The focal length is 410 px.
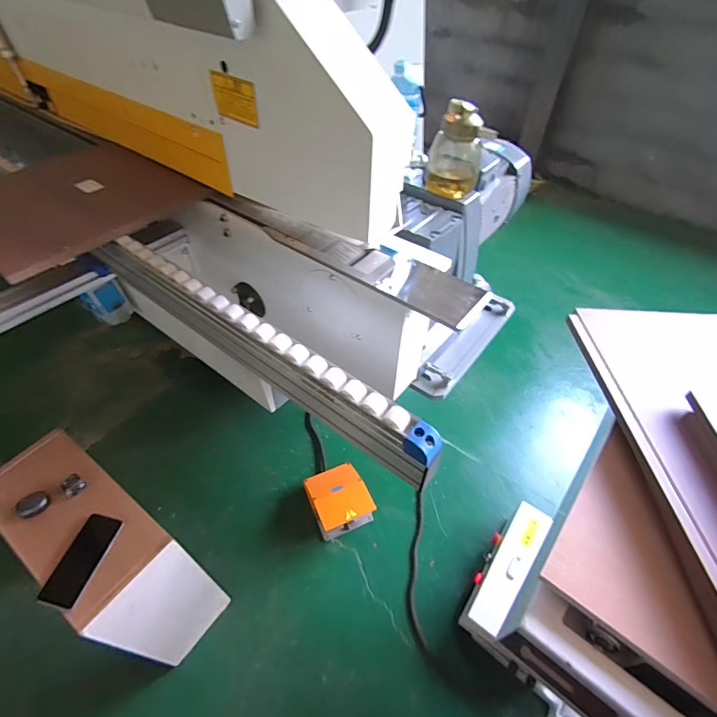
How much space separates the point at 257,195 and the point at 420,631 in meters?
1.219

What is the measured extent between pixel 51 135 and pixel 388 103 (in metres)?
1.439

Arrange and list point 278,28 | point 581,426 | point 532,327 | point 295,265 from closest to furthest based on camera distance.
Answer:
point 278,28 < point 295,265 < point 581,426 < point 532,327

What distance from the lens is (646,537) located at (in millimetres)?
601

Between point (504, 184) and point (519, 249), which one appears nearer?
point (504, 184)

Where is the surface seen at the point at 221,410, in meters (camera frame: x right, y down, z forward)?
(-0.578, 0.219, 1.742)

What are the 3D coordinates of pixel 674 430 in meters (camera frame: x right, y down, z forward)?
(0.513, 0.117, 0.673)

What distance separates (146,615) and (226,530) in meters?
0.470

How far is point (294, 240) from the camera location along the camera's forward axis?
2.849 ft

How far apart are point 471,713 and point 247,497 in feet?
2.905

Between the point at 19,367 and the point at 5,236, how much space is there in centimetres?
105.1

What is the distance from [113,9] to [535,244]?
1903 mm

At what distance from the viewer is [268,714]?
1.048 metres

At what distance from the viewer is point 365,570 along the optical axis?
127.5 cm

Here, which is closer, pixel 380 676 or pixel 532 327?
pixel 380 676

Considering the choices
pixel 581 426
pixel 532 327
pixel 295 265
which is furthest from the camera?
pixel 532 327

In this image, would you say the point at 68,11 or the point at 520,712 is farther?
the point at 68,11

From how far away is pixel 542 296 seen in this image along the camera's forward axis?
6.694 feet

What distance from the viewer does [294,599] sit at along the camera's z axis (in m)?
1.222

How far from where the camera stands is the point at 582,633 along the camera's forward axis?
1.879 ft

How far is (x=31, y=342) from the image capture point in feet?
5.571

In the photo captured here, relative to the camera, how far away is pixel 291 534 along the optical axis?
1348 millimetres

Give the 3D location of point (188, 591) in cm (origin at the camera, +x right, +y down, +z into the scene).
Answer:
(-39.9, 54.7, 97.2)
